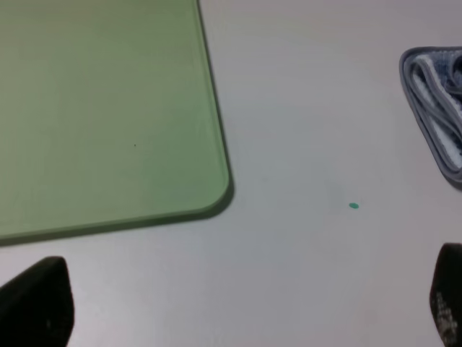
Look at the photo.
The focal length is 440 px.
How far must the fingertips go to be at the towel at (436, 101), in m? Leave out the unit. 0.380
Estimate how far the tray at (101, 109) sits to the left or right of the gripper tips. In m, please. Leave out the unit. Use signs: + is right. -0.137
how much further forward from the gripper tips to the tray at (101, 109)
In m, please. Leave out the unit. 0.338
